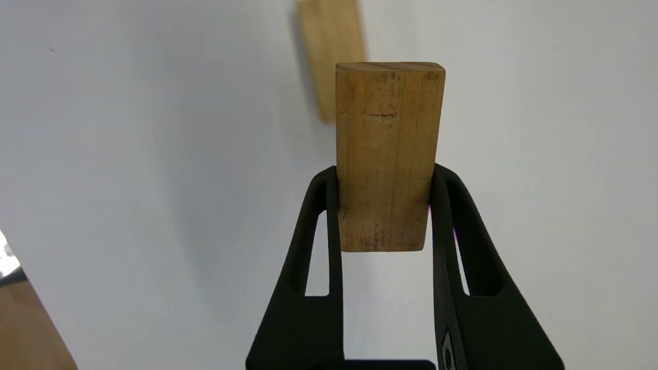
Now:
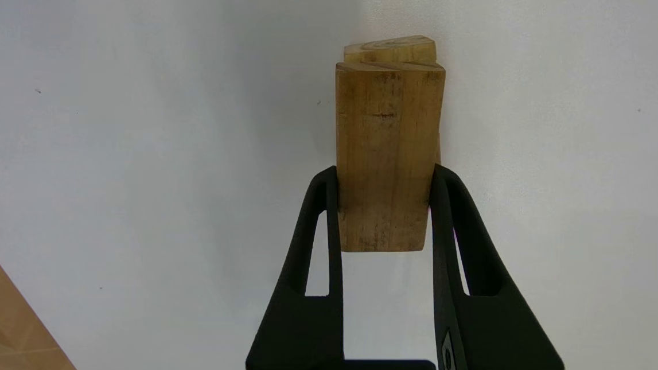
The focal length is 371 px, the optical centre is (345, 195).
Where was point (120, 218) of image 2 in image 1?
[106, 186]
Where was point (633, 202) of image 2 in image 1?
[535, 150]
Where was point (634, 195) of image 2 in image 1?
[535, 144]
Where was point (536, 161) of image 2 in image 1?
[456, 118]
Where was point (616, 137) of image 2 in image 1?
[512, 96]
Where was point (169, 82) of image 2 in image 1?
[155, 61]
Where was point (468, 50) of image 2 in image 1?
[392, 30]
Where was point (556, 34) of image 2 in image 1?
[454, 18]
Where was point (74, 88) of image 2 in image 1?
[70, 67]
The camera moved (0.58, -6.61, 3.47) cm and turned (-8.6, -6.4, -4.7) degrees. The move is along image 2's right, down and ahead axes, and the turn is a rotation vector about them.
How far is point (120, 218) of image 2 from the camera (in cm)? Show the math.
Match in image 1: (106, 186)
Lens distortion: small
Without the rotation = (106, 186) rotated by (8.6, 6.4, 4.7) degrees = (161, 115)
Disparity in y = 115 - 218 = -103 px
Pixels from centre = 115 - 195 = -80 px
Depth = (focal length * move down - pixels from centre * move ahead) / disparity = (371 * (-6.61) - (-80) * 3.47) / (-103) = (-2452.31 - (-277.6)) / (-103) = -2174.71 / (-103) = 21.1 cm
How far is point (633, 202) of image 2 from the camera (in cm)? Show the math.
Match in image 1: (535, 150)
Lens distortion: small
Without the rotation = (535, 150) rotated by (8.6, 6.4, 4.7) degrees = (603, 106)
Disparity in y = 106 - 202 = -96 px
Pixels from centre = 106 - 195 = -89 px
Depth = (focal length * move down - pixels from centre * move ahead) / disparity = (371 * (-6.61) - (-89) * 3.47) / (-96) = (-2452.31 - (-308.83)) / (-96) = -2143.48 / (-96) = 22.3 cm
